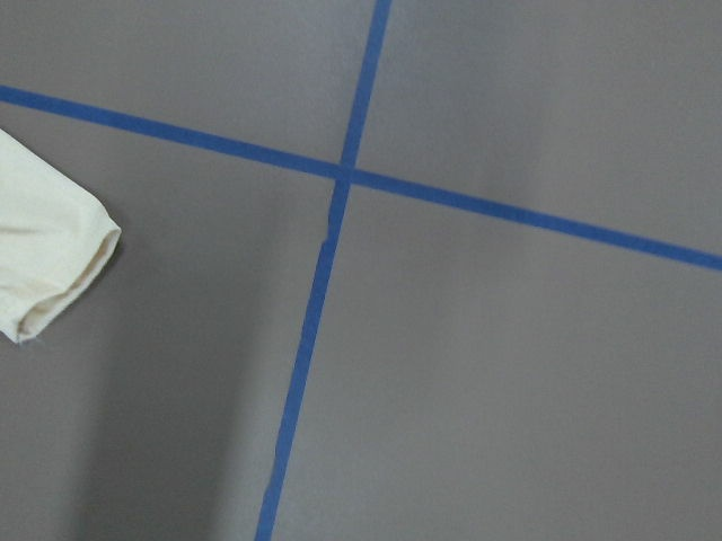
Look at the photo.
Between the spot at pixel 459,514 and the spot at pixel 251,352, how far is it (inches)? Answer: around 6.8 inches
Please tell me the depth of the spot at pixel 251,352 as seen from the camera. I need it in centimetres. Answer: around 33.2 centimetres
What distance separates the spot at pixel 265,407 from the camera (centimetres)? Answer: around 33.2 centimetres
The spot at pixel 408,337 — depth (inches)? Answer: around 13.4 inches
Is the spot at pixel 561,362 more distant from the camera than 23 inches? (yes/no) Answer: no
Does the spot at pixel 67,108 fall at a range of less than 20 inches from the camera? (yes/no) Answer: yes
